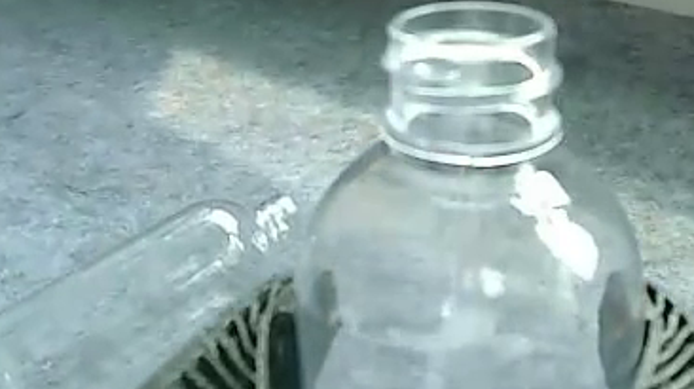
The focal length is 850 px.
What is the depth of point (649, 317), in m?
0.111
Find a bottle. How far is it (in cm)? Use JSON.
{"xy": [471, 325], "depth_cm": 9.6}
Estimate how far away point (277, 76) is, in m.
0.449
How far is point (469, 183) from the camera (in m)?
0.094
